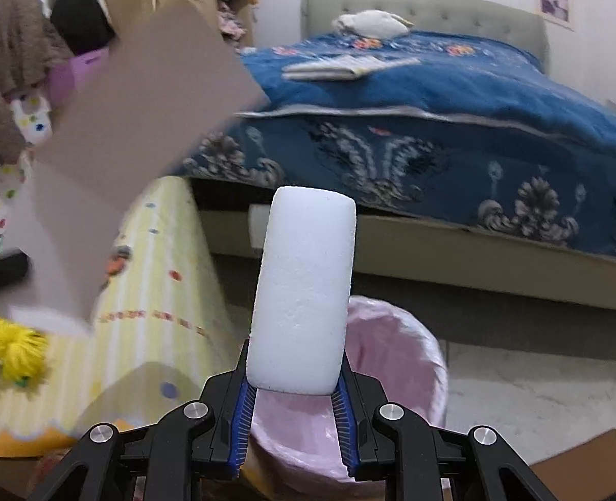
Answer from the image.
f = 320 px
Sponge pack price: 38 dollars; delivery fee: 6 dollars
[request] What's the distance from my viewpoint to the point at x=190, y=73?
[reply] 5.6 inches
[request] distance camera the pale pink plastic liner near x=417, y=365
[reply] 16.1 inches
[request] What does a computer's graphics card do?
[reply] It processes and produces the images shown on the screen.
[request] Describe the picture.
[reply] A gripper holds a white block in front of a bin with a pale pink liner, with a patterned yellow cloth to the left and a blue-covered bed behind.
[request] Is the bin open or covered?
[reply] Open at the top
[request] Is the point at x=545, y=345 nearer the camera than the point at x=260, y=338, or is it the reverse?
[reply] the point at x=260, y=338
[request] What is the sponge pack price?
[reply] 38 dollars
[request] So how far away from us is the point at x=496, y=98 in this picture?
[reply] 15.3 inches
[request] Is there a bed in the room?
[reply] Yes, there is a bed in the background.
